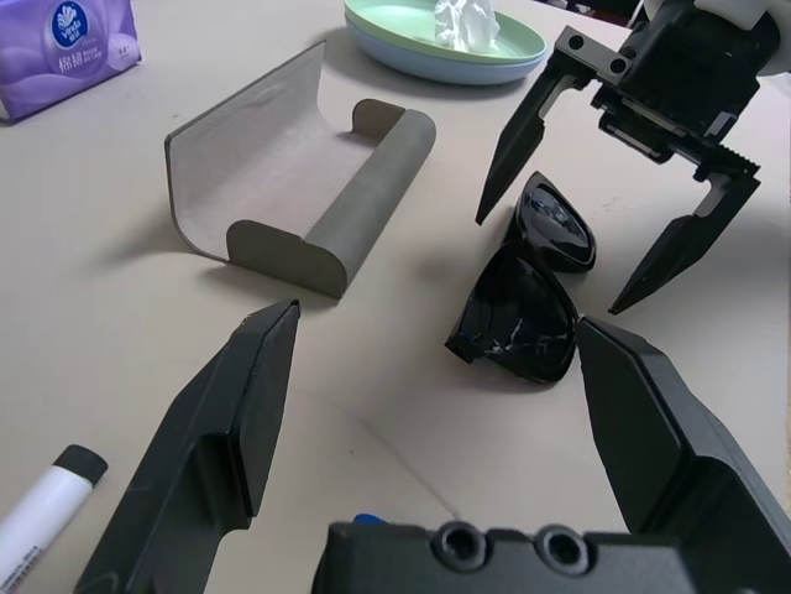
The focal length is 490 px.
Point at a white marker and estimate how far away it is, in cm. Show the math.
Pixel: (45, 507)
Edge pixels: (20, 500), (59, 532)
Apparent size = √((59 − 20)² + (532 − 500)²) = 50 px
Real size ≈ 1.4 cm
Depth = focal length × real size / apparent size = 490 × 1.4 / 50 = 13.7 cm
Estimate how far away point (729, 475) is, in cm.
7.4
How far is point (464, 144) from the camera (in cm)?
34.8
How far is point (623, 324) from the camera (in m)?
0.24
